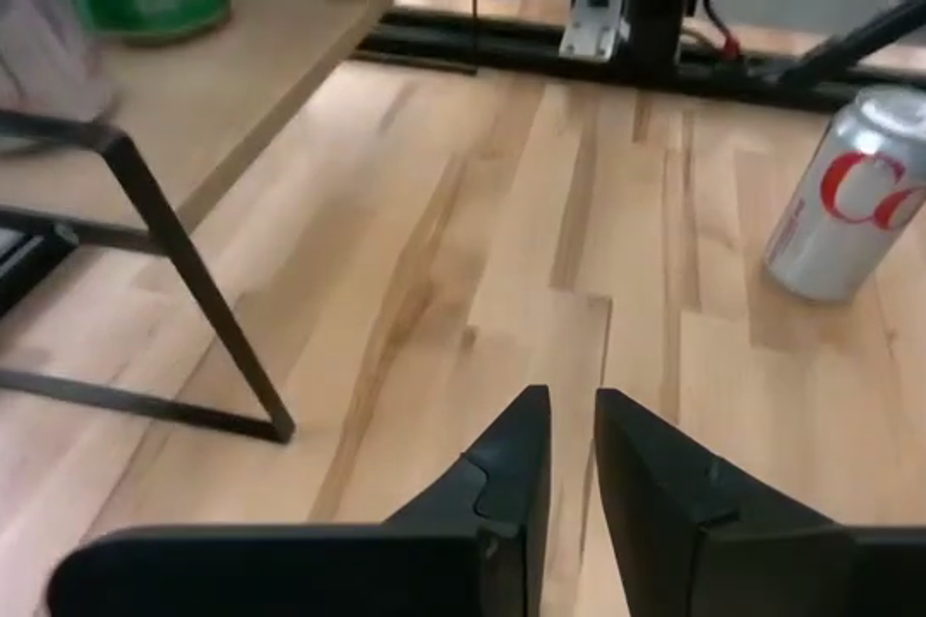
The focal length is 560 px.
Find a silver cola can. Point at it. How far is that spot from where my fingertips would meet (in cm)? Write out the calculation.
Where the fingertips would meet: at (574, 410), depth ~ 11.0 cm
Silver cola can: at (885, 155), depth ~ 28.5 cm
Ahead = object depth - fingertip depth = 28.5 - 11.0 = 17.5 cm
Right of the fingertips ~ 17.8 cm
Down from the fingertips ~ -10.1 cm
Total distance = sqrt(ahead**2 + right**2 + down**2) = sqrt(17.5**2 + 17.8**2 + (-10.1)**2) = 26.9 cm
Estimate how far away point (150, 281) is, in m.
0.354
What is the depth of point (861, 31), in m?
0.472
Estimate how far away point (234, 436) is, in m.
0.288
